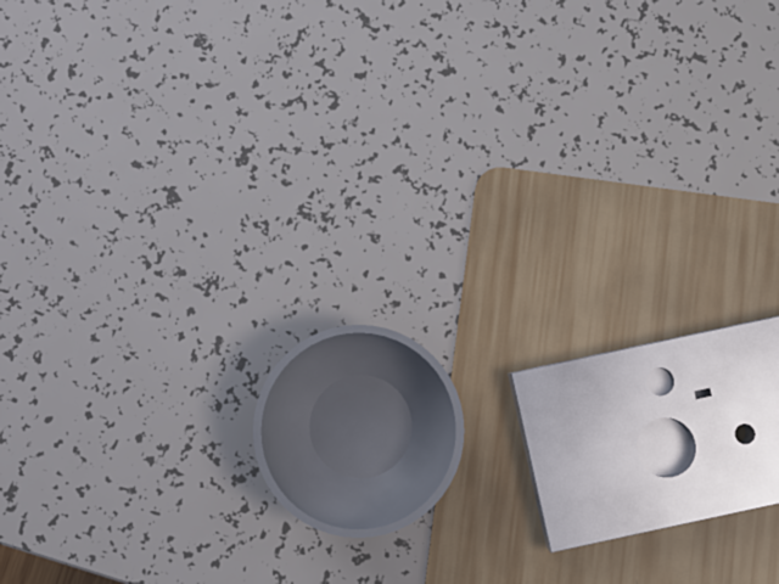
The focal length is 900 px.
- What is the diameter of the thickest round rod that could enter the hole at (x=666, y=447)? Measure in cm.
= 3.3
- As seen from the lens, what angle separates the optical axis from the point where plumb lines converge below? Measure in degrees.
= 5
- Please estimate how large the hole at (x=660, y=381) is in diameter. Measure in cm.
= 1.6
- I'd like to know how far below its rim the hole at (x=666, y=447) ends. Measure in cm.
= 1.0
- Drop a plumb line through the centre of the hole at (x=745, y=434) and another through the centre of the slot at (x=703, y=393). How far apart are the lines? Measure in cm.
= 3.1
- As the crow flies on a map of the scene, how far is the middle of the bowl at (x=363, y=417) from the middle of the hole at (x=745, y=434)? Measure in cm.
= 21.1
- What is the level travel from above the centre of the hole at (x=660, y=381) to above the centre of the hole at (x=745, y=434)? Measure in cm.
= 5.4
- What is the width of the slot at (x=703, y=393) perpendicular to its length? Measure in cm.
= 0.5
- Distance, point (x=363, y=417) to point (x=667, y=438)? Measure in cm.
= 17.0
